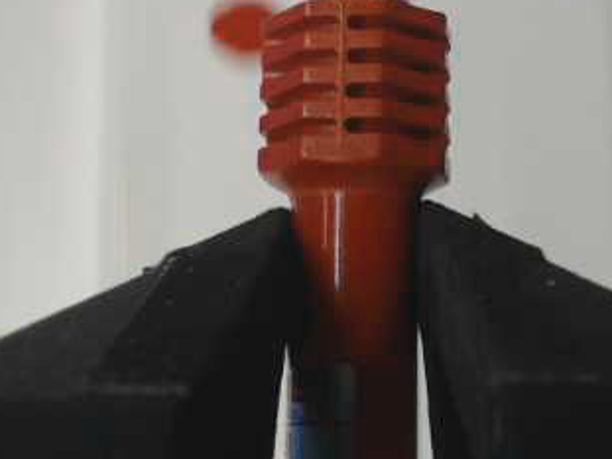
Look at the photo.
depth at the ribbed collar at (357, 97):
15.1 centimeters
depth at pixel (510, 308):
10.2 centimeters
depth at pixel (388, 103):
15.2 centimeters
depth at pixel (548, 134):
30.8 centimeters
